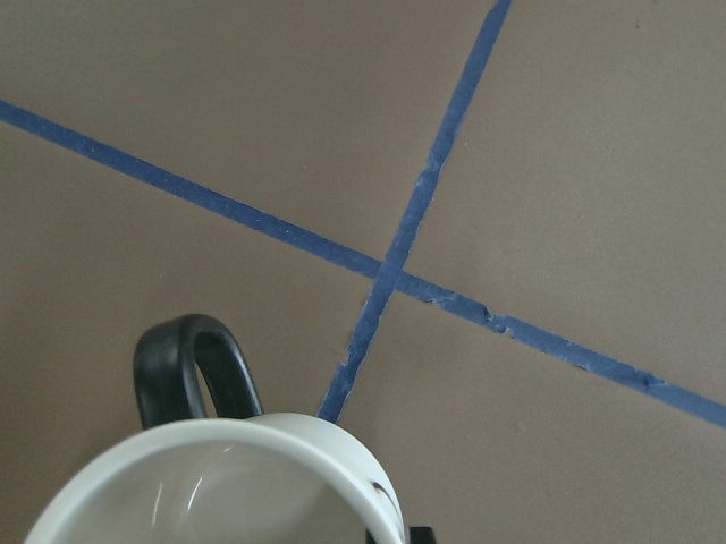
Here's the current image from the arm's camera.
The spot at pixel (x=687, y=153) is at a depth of 270 mm.
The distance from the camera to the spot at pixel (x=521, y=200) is 263 mm.
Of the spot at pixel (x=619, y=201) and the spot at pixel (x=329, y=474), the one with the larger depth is the spot at pixel (x=619, y=201).
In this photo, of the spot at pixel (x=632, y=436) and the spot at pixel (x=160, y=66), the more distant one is the spot at pixel (x=160, y=66).
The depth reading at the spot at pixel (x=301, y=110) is 273 mm.
